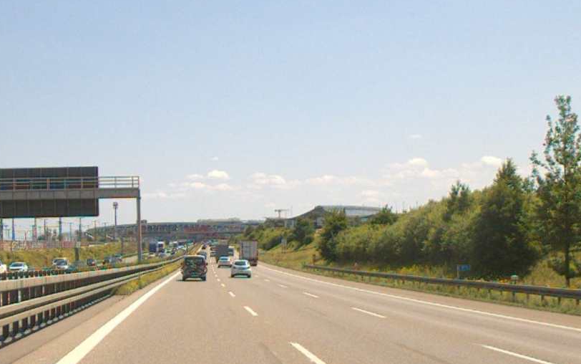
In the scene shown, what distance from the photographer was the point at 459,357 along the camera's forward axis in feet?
63.5

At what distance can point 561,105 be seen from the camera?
212 feet

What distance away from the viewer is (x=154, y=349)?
20262 mm

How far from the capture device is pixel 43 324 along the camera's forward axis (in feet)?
89.9

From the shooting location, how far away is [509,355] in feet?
66.0

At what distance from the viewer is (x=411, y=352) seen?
66.3ft

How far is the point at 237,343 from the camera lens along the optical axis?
2180 centimetres

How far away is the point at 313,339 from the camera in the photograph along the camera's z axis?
77.1ft
